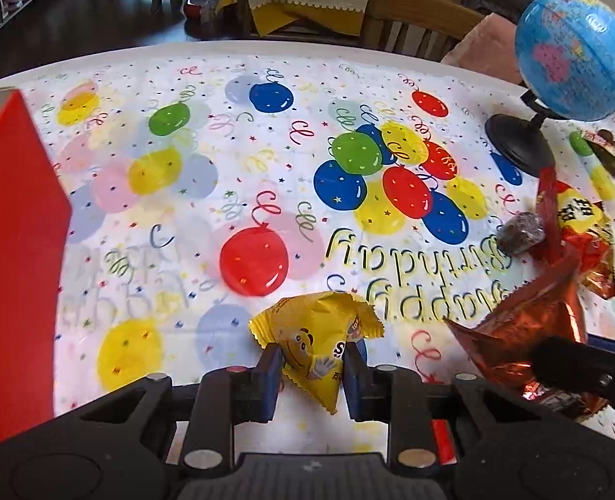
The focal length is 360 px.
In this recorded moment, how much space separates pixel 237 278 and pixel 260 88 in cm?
20.6

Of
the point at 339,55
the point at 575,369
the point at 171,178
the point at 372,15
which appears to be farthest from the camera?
the point at 372,15

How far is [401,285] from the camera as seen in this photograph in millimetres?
229

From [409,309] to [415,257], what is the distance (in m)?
0.040

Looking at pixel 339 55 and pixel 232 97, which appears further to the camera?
pixel 339 55

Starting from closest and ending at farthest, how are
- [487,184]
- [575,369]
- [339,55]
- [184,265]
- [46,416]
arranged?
[575,369]
[46,416]
[184,265]
[487,184]
[339,55]

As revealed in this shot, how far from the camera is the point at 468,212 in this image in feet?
0.916

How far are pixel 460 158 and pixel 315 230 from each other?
6.82 inches

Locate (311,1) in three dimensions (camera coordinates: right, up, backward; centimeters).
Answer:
(1.8, 120.6, -147.1)

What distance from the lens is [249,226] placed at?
0.779ft

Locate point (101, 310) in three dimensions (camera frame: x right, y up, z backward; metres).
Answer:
(-0.122, -0.034, -0.189)

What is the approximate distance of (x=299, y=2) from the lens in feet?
4.825

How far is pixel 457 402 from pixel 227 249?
0.560 ft

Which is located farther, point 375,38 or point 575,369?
point 375,38

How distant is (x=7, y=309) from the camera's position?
0.127m

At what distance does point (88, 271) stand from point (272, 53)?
30.7 cm

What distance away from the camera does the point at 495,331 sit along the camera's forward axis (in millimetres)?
152

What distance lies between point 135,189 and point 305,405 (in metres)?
0.185

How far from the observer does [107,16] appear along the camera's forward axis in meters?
1.956

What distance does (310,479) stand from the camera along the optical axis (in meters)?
0.051

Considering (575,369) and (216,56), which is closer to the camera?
(575,369)

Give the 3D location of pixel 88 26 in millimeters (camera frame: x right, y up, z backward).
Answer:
(-1545, 1598, -1866)

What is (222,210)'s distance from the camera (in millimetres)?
241
